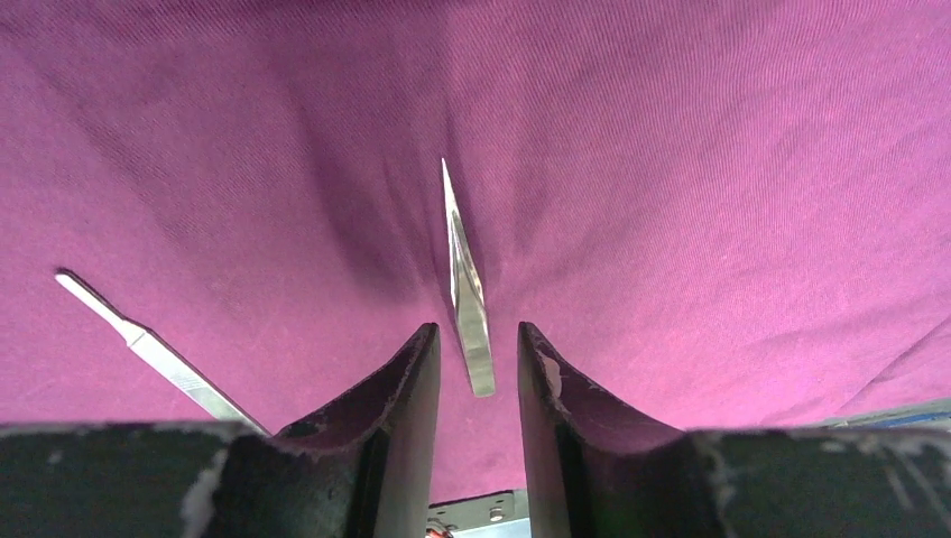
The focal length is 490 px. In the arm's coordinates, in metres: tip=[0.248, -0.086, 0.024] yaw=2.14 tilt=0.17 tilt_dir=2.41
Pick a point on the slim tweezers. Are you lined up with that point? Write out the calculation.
Slim tweezers: pixel (465, 280)
Where the gripper would land: (471, 302)
Offset right in the picture ≈ -0.002 m
Offset up in the picture ≈ 0.012 m
Picture right, in the arm's axes = (cos(yaw), sin(yaw)) = (cos(2.14), sin(2.14)) = (-0.539, 0.842)
Picture up, in the arm's axes = (-sin(yaw), cos(yaw)) = (-0.842, -0.539)
Move = offset right × picture right + offset up × picture up = -0.002 × (-0.539, 0.842) + 0.012 × (-0.842, -0.539) = (-0.009, -0.008) m
Target = tip + move = (0.248, -0.086) + (-0.009, -0.008) = (0.239, -0.094) m
Length of the move = √((-0.009)² + (-0.008)²) = 0.012 m
Lined up (within 0.02 m)? 0.012 < 0.02, so yes
